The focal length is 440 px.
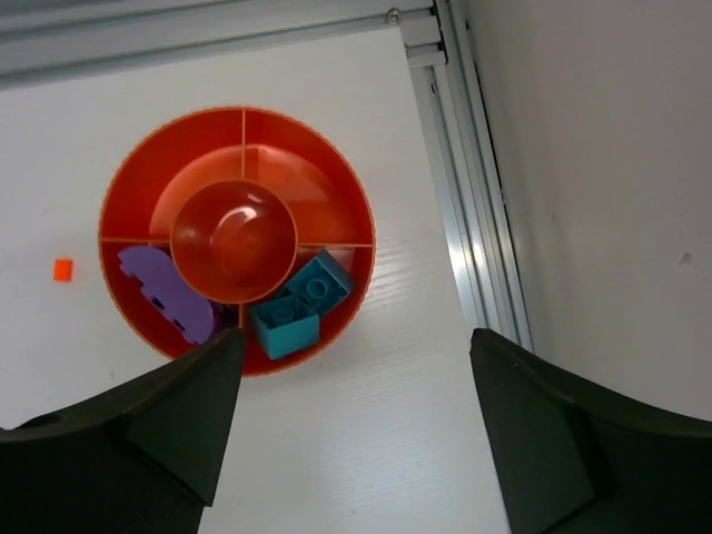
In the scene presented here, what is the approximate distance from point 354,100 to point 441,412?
0.839 feet

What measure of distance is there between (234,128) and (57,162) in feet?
0.49

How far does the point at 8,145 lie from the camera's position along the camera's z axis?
0.30m

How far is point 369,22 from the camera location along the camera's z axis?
34.1 cm

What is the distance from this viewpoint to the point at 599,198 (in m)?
0.27

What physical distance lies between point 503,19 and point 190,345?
0.32m

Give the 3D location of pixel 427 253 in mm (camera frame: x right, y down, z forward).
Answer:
(50, -15, 348)

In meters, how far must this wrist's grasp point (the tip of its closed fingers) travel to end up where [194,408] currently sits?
0.06

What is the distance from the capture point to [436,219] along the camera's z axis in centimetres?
34.8

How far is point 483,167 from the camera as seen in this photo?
1.246 ft

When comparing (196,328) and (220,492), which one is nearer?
(196,328)

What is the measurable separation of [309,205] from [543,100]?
0.18 m

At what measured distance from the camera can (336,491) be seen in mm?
343

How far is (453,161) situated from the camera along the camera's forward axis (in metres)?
0.37

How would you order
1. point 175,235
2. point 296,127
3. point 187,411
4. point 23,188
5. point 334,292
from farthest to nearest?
point 23,188
point 334,292
point 296,127
point 175,235
point 187,411

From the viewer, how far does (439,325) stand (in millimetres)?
351

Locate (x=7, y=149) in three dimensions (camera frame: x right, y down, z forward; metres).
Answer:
(-0.251, -0.086, 0.304)

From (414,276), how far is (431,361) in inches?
2.73

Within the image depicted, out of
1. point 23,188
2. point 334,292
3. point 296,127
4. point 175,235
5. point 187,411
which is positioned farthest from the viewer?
point 23,188

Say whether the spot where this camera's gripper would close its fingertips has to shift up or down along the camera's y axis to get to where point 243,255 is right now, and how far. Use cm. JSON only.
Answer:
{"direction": "up", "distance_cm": 3.3}

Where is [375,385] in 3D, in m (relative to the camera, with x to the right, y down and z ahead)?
(0.009, 0.089, 0.345)

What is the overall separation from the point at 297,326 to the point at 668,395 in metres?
0.22

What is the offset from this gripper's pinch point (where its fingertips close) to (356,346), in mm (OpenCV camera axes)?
(-3, 36, 193)

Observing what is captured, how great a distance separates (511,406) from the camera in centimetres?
10.9

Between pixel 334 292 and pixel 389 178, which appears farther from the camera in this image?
pixel 389 178

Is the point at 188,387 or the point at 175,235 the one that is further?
the point at 175,235

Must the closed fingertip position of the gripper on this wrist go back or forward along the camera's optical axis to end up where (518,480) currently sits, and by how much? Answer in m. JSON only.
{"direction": "back", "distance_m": 0.044}
